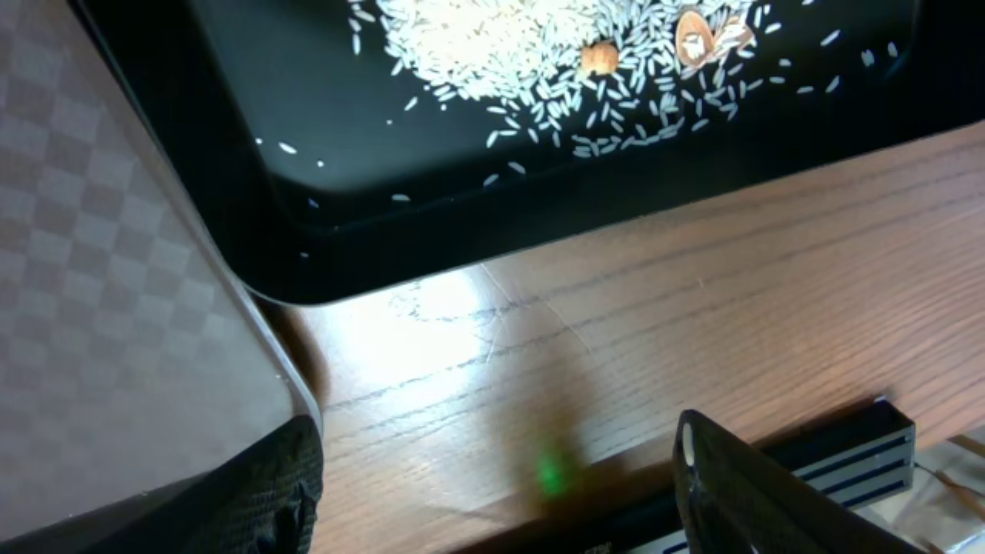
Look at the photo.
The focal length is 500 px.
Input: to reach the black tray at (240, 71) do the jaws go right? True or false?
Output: false
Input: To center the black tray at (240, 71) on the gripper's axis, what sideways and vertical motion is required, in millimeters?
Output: left by 82, then up by 64
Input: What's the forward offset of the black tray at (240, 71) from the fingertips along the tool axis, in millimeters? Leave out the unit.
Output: 104
